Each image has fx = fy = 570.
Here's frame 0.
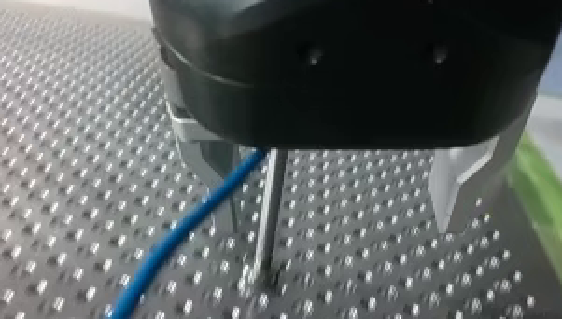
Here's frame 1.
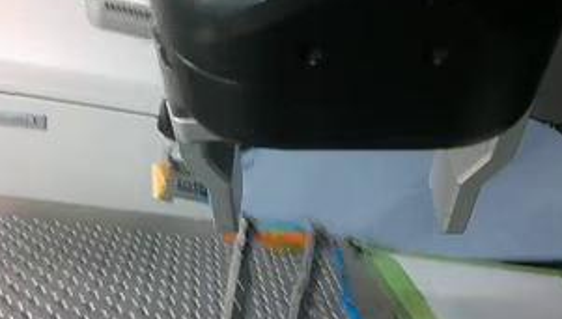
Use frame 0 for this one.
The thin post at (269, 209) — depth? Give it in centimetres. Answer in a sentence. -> The thin post at (269, 209) sits about 24.5 cm away.
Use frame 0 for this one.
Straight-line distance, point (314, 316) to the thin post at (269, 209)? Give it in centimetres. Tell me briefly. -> Somewhere around 5.0 cm.
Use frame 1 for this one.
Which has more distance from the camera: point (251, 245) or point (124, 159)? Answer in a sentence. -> Point (124, 159) is the farther one.
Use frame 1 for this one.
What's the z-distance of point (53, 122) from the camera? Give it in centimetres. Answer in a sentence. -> I'd estimate 106.6 cm.
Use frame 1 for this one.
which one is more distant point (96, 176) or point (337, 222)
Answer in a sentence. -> Point (96, 176) is the farther one.
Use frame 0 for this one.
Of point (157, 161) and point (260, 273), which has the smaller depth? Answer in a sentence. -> Point (260, 273) is nearer.
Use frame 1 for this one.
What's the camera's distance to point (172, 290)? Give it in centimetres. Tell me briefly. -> Roughly 48.8 cm from the viewpoint.
